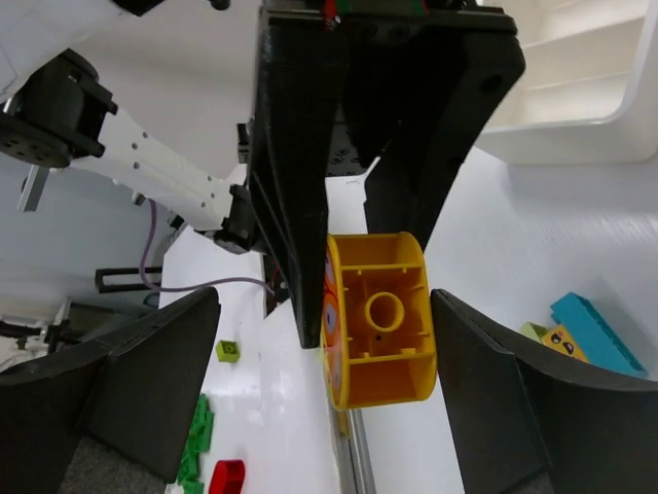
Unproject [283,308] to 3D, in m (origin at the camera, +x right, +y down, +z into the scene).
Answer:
(-0.083, 0.097, 0.614)

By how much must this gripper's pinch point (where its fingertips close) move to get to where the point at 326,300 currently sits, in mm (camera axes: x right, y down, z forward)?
(1, 2, 4)

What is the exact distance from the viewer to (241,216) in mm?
552

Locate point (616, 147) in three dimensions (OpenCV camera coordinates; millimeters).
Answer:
(198, -68, 283)

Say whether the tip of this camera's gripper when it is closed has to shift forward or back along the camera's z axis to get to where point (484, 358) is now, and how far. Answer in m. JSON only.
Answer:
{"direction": "back", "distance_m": 0.058}

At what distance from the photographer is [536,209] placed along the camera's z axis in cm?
36.0

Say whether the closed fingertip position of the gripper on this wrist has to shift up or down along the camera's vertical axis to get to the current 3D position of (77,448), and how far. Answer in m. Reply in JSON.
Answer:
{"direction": "down", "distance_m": 0.016}

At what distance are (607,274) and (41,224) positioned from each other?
9.332 ft

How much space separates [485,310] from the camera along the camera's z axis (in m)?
0.370

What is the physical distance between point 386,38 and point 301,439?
49.1cm

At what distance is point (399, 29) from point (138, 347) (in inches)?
4.26

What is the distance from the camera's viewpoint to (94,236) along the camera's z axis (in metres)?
2.524

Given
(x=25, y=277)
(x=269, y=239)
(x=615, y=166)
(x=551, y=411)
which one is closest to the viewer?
(x=551, y=411)

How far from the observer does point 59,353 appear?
8.7cm

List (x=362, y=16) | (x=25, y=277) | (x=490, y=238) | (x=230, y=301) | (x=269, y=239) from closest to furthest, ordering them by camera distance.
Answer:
1. (x=362, y=16)
2. (x=269, y=239)
3. (x=490, y=238)
4. (x=230, y=301)
5. (x=25, y=277)

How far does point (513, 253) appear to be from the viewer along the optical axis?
0.365 m

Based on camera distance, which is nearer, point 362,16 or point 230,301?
point 362,16

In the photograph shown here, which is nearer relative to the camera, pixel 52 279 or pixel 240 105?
pixel 240 105

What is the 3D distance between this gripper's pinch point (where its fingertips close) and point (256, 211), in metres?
0.059

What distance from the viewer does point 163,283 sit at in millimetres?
1111

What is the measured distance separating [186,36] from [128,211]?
7.361 ft

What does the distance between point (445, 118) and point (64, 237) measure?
2.870 m

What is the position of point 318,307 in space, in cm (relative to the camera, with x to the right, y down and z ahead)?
(-0.8, 2.5, 16.1)

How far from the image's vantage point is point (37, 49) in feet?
0.791

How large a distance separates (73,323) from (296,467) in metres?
3.039

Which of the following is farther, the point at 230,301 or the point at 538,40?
the point at 230,301

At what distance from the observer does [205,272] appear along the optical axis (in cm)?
90.5
